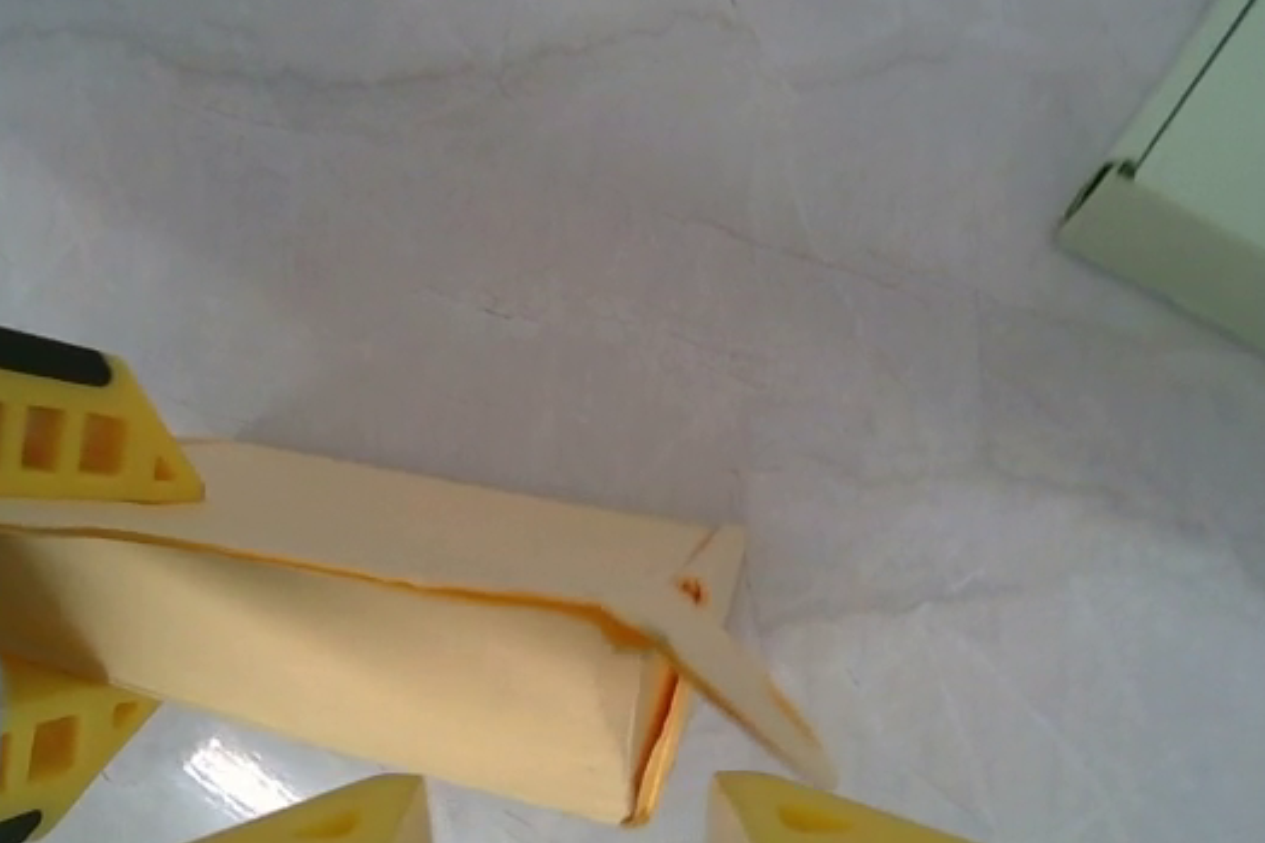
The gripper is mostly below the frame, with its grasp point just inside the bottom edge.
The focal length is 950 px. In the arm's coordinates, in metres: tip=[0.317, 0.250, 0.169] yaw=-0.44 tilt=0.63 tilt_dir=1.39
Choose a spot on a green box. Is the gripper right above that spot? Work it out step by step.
Green box: pixel (1208, 206)
Where the gripper would land: (620, 758)
Error right in the picture ≈ 0.114 m
Error up in the picture ≈ 0.100 m
Picture right, in the arm's axes = (cos(yaw), sin(yaw)) = (cos(-0.44), sin(-0.44)) = (0.905, -0.426)
Picture up, in the arm's axes = (-sin(yaw), cos(yaw)) = (0.426, 0.905)
Move = error right × picture right + error up × picture up = 0.114 × (0.905, -0.426) + 0.100 × (0.426, 0.905) = (0.146, 0.042) m
New position = tip + move = (0.317, 0.250) + (0.146, 0.042) = (0.463, 0.292) m
Length of the move = √(0.146² + 0.042²) = 0.152 m
Lined up (within 0.02 m)? 0.152 ≥ 0.02, so no
